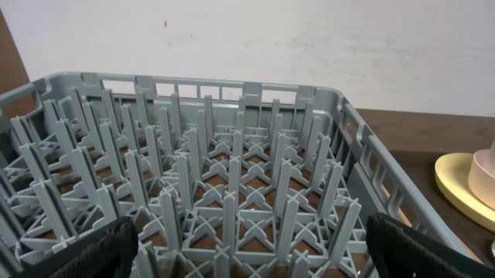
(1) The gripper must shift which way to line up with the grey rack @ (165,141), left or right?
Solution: left
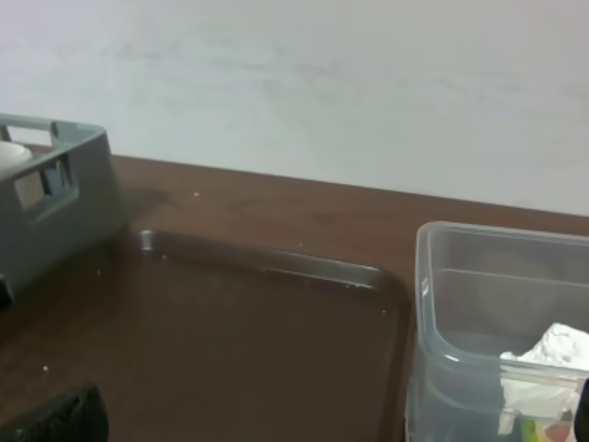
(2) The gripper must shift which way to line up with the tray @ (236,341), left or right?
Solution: left
